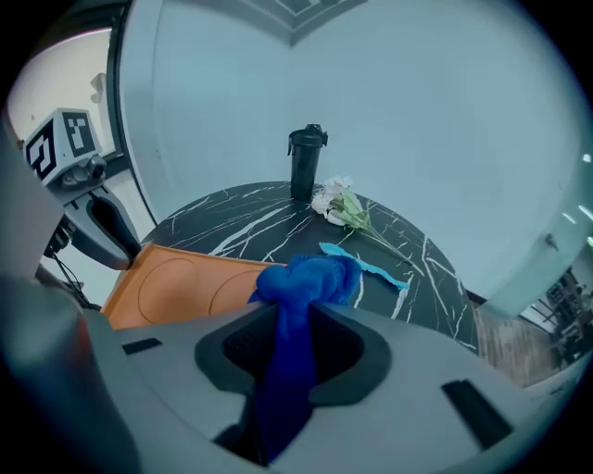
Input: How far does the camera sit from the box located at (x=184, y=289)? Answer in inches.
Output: Approx. 4.7 inches.
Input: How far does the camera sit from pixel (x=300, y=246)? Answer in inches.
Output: Approx. 10.9 inches.
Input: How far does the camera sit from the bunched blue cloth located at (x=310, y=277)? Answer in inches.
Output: Approx. 4.3 inches.
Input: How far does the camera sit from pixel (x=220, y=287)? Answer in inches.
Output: Approx. 5.0 inches.
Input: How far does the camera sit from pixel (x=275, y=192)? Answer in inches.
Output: Approx. 18.3 inches.
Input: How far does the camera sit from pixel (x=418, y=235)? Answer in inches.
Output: Approx. 13.6 inches.
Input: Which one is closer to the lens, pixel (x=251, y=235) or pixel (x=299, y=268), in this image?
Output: Pixel (x=299, y=268).
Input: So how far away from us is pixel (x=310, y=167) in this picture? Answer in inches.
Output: Approx. 14.5 inches.
